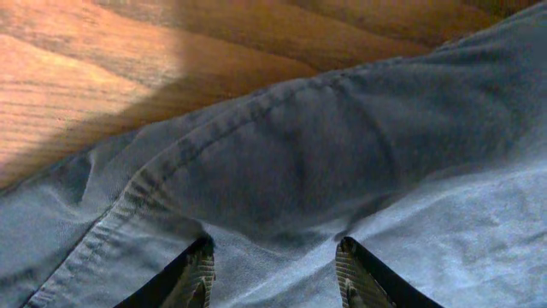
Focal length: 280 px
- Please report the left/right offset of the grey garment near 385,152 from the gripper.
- 40 millimetres right
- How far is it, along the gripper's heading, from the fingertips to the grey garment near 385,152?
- approximately 19 millimetres
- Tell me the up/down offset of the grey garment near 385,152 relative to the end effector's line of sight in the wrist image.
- 29 millimetres up
